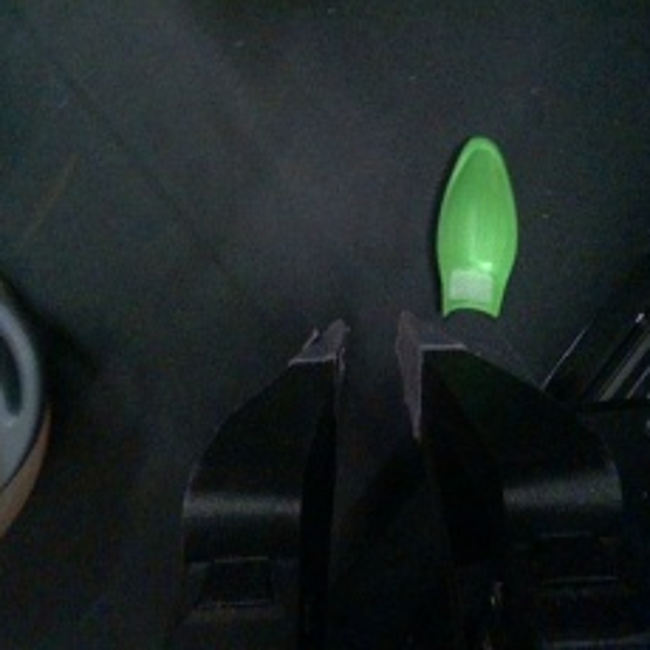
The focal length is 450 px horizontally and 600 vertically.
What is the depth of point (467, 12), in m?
0.184
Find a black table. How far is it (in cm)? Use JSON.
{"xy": [187, 125], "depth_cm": 17.9}
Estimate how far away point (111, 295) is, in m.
0.183
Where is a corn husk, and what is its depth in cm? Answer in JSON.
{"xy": [479, 224], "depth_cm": 18.3}
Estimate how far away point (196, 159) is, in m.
0.180
